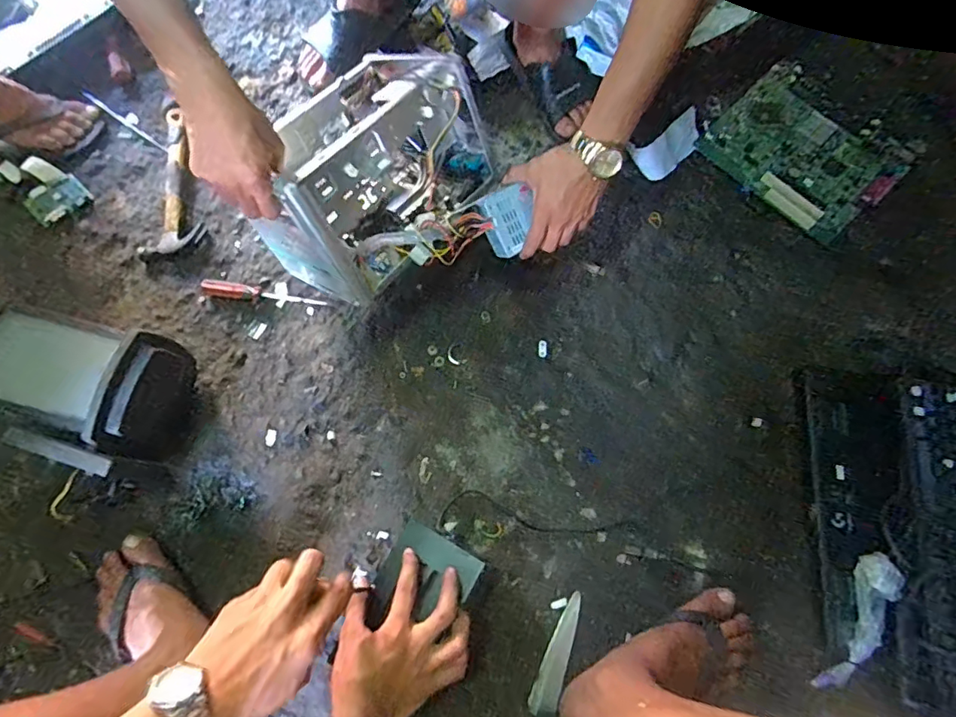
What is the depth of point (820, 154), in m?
0.840
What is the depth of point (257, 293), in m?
0.784
